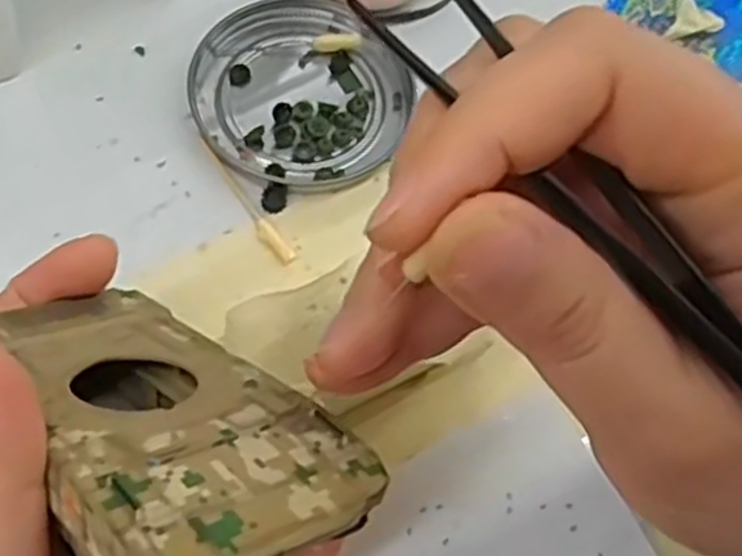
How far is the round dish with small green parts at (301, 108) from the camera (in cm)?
31.9
